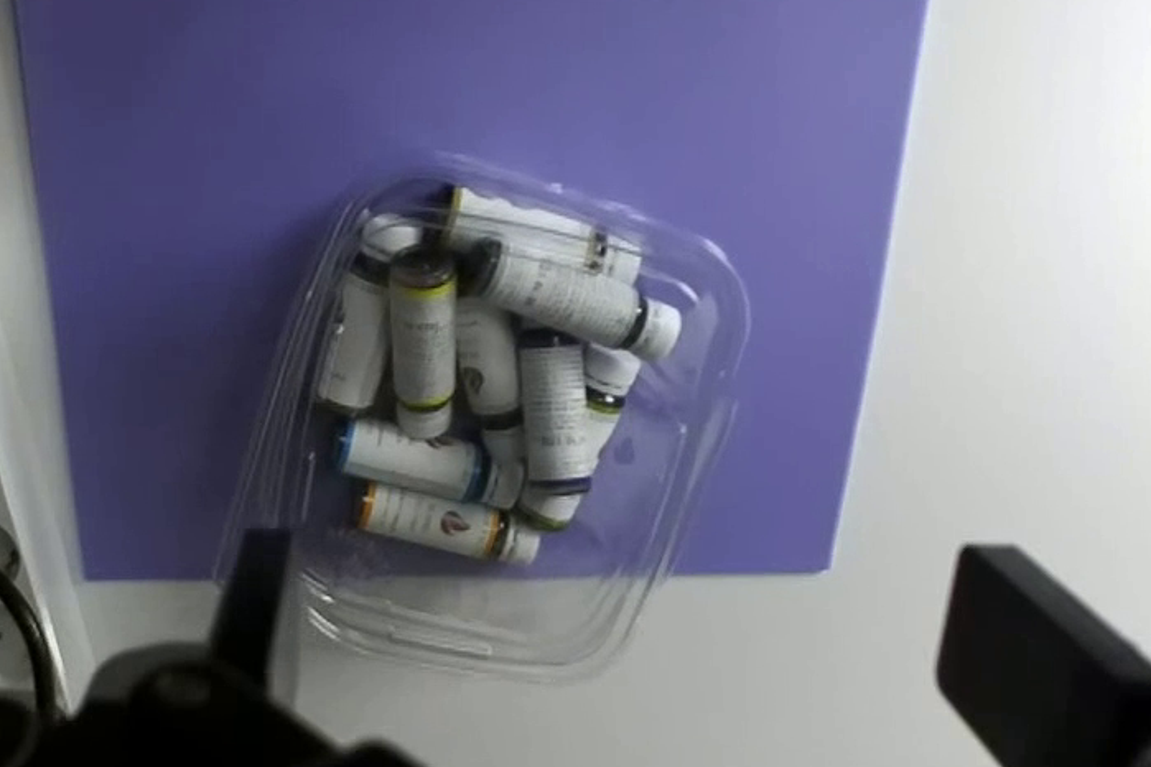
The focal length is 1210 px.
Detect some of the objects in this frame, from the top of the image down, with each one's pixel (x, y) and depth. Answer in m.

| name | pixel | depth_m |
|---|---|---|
| small white bottle | [537, 232] | 0.439 |
| small white bottle | [422, 293] | 0.429 |
| small white bottle | [591, 308] | 0.436 |
| small white bottle | [354, 364] | 0.463 |
| small white bottle | [488, 374] | 0.466 |
| small white bottle | [610, 376] | 0.472 |
| small white bottle | [366, 448] | 0.477 |
| small white bottle | [562, 450] | 0.459 |
| small white bottle | [470, 530] | 0.498 |
| clear plastic container | [565, 614] | 0.546 |

